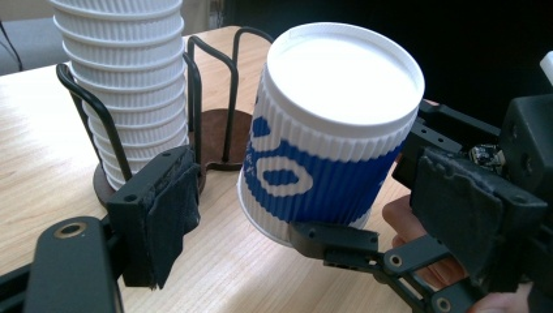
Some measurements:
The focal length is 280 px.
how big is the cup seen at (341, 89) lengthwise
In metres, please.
It's 0.086 metres long.
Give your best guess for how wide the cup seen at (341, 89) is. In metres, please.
About 0.055 metres, judging by the image.
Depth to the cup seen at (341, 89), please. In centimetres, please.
Somewhere near 9.6 centimetres.
